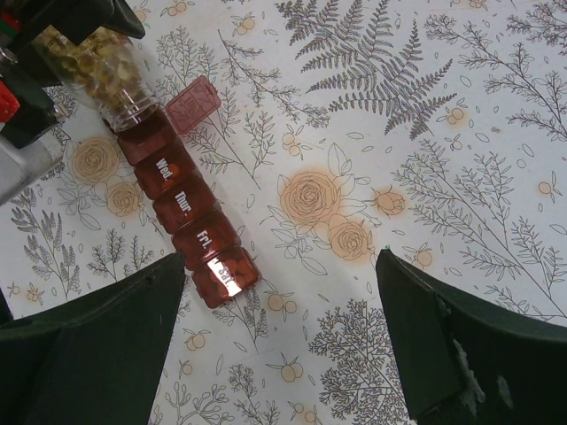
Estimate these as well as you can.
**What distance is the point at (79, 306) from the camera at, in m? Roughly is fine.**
0.09 m.

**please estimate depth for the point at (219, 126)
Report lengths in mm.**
267 mm.

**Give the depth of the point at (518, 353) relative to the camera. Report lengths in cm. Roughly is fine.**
6 cm.

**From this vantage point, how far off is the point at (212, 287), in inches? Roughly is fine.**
9 in.

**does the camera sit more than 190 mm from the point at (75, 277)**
Yes.

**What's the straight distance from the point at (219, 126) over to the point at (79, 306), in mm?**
202 mm.

